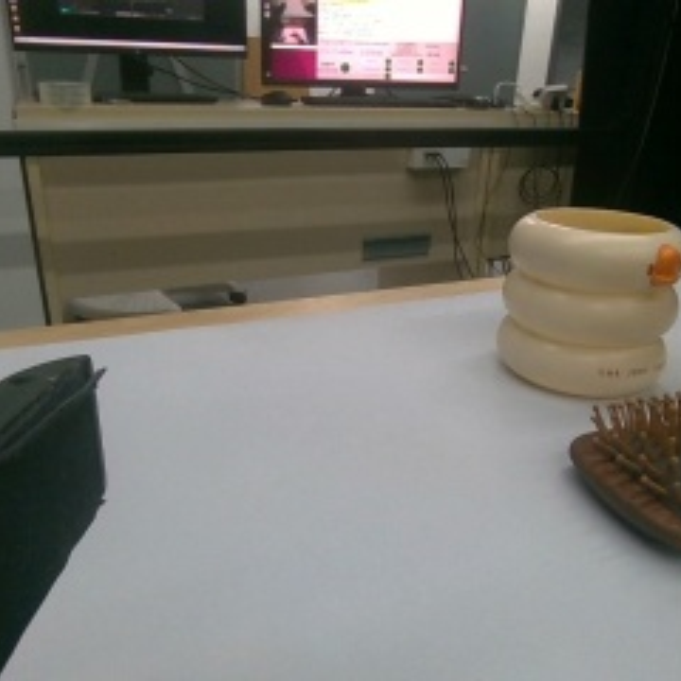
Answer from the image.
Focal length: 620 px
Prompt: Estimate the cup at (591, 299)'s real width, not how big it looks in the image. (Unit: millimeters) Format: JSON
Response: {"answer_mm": 99}

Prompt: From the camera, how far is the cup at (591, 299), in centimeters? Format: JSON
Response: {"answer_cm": 34.5}

